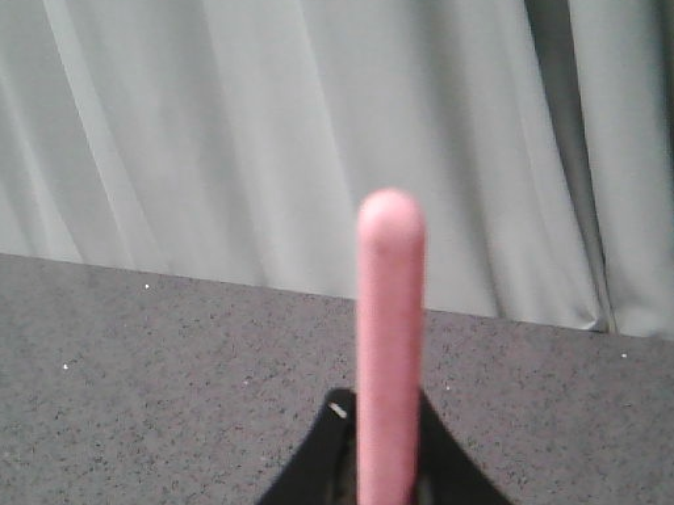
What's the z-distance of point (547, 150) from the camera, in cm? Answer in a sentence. The camera is 44.7 centimetres from point (547, 150).
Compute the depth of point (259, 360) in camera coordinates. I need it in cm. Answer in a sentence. That's 55.7 centimetres.
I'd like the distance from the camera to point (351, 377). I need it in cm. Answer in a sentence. It's 51.3 centimetres away.
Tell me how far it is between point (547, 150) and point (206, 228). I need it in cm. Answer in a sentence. The distance is about 36.6 centimetres.
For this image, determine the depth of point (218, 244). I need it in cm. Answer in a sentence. Point (218, 244) sits about 68.3 centimetres away.
